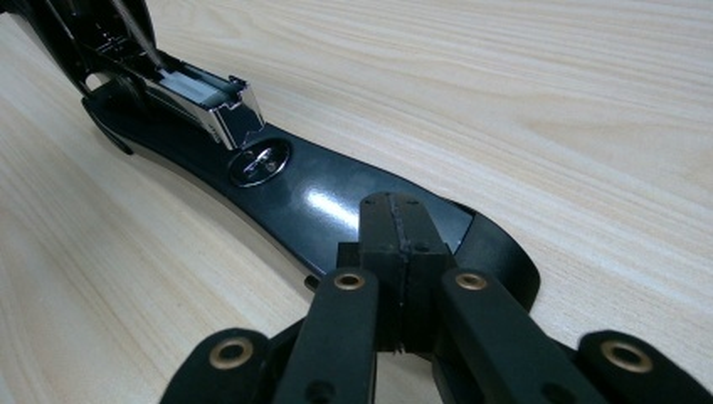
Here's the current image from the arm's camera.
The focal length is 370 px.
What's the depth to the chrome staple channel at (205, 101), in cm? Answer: 12.9
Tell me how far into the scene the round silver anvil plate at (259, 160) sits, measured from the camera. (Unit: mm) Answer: 145
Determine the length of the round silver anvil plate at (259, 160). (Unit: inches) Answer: 1.0
